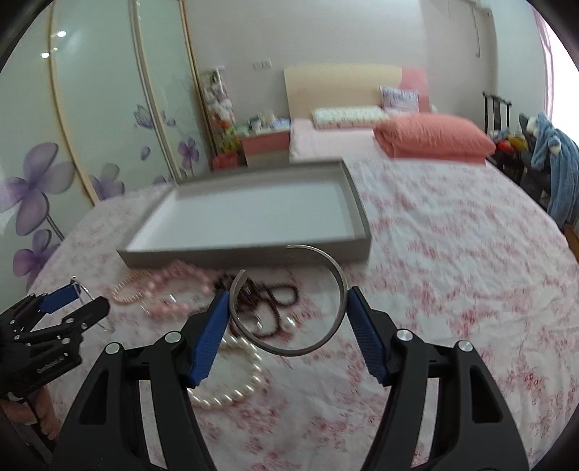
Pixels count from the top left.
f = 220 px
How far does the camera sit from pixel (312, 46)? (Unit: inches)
61.0 in
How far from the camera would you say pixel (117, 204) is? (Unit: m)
0.472 m
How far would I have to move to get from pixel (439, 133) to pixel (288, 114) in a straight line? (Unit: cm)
153.6 cm
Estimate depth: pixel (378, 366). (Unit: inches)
2.6 in
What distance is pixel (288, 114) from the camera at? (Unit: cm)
201.7 cm
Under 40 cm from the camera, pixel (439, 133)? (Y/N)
N
